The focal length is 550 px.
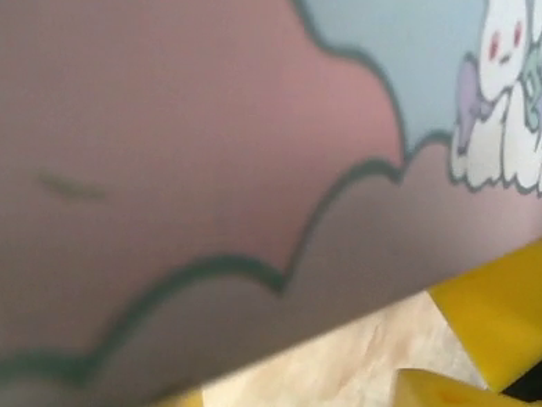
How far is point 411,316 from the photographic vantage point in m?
0.279

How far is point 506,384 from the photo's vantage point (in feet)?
0.529

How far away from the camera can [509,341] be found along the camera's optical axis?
15.4cm

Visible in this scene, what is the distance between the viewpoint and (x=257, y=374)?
17.4 centimetres

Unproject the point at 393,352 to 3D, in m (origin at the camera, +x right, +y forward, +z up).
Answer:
(0.062, 0.272, -0.075)

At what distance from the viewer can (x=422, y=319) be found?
29.5 centimetres

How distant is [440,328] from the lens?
328mm

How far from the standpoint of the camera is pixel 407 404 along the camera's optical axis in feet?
0.253

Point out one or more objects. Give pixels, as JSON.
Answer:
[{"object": "tin", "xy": [208, 94]}]

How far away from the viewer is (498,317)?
151 millimetres
